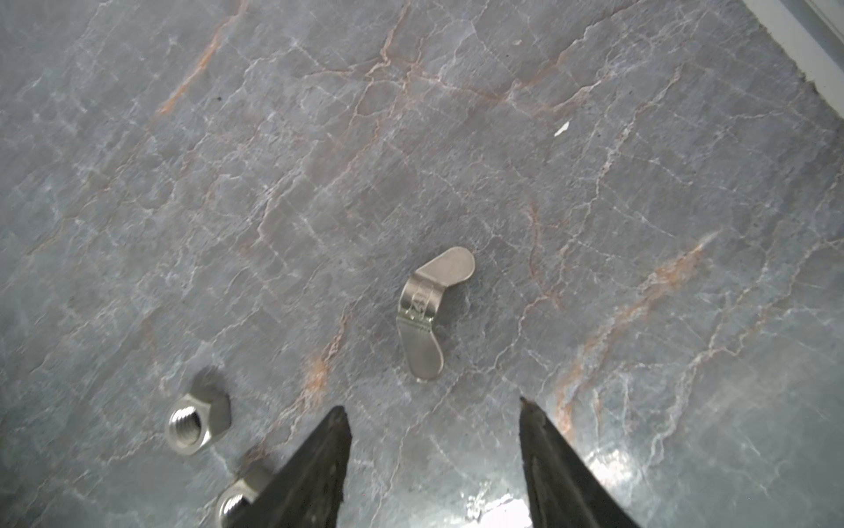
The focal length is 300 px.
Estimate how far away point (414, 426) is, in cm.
13.3
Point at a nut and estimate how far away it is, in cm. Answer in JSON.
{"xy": [200, 413], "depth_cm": 13.6}
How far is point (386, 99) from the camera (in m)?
0.15
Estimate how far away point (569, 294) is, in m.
0.13
